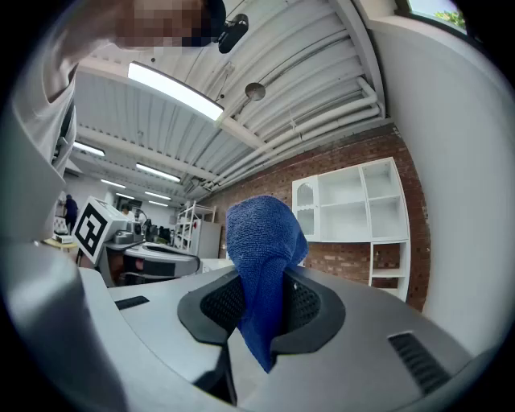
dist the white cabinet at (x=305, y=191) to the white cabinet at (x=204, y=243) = 91.2 inches
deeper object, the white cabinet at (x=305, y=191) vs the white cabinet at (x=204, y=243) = the white cabinet at (x=204, y=243)
